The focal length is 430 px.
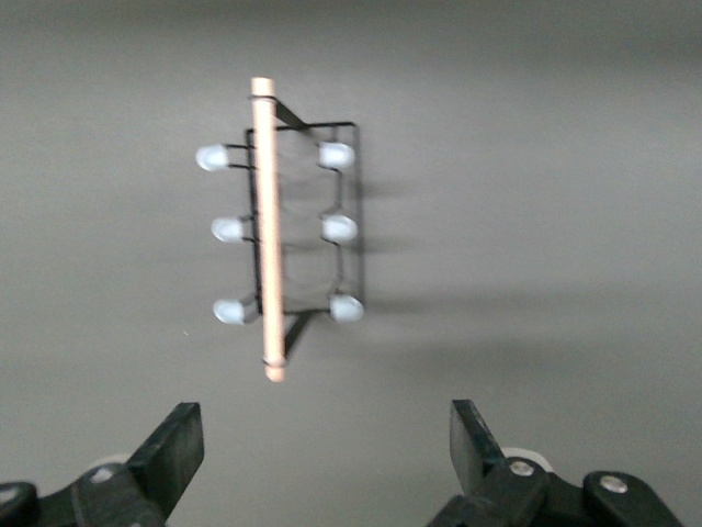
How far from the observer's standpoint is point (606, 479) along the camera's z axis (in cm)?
9.8

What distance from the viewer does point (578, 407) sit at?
0.541m

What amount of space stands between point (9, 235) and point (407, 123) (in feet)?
1.736

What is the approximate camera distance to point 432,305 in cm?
53.2

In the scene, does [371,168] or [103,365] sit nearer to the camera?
[371,168]

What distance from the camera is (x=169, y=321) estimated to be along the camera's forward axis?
21.83 inches

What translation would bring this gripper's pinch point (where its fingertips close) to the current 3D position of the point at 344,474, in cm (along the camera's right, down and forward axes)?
(-0.2, 21.8, 41.0)

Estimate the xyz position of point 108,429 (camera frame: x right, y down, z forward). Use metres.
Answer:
(-0.341, 0.224, 0.583)

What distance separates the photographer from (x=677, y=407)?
0.534m

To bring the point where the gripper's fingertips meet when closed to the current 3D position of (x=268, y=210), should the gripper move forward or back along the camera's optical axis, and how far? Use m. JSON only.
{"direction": "forward", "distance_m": 0.186}

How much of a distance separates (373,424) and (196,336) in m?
0.259

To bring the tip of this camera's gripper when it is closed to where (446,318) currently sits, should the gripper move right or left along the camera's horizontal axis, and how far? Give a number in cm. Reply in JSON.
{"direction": "right", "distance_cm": 12.6}

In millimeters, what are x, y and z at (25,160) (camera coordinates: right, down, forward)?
(-415, -135, 531)

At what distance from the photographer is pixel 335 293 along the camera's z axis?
537 mm

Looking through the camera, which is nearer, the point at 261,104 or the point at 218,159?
the point at 261,104

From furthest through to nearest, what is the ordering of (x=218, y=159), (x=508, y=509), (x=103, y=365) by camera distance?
1. (x=103, y=365)
2. (x=218, y=159)
3. (x=508, y=509)

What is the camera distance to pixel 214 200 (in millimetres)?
527

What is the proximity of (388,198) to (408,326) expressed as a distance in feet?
0.532

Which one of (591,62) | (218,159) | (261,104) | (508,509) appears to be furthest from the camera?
(591,62)

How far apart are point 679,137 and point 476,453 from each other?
541 millimetres

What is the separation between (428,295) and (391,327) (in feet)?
0.203

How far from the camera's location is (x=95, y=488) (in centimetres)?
10.0

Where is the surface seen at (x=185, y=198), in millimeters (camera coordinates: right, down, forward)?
(-210, -87, 529)

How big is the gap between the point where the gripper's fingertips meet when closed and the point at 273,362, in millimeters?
214

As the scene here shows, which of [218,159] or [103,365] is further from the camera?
[103,365]

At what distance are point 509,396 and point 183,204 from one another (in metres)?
0.480

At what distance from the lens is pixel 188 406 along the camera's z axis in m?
0.144
